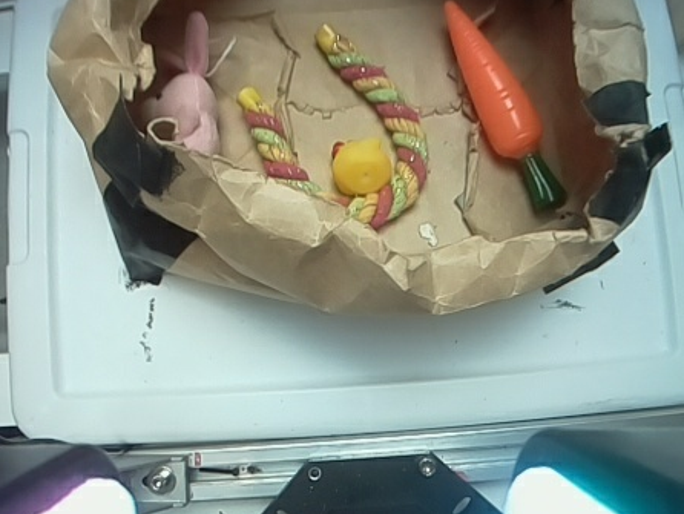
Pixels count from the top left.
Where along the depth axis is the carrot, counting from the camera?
0.290 meters

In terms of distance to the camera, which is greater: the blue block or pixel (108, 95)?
can't see any blue block

